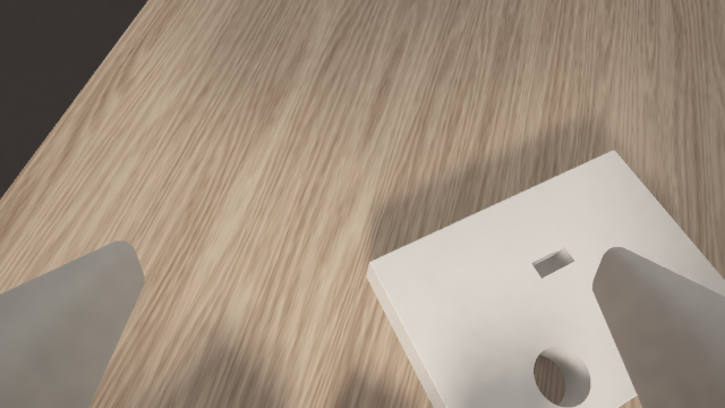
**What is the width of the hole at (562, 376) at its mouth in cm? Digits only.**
2

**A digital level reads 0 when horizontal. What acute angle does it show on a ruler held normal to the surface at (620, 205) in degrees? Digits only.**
90

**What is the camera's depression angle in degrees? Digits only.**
63

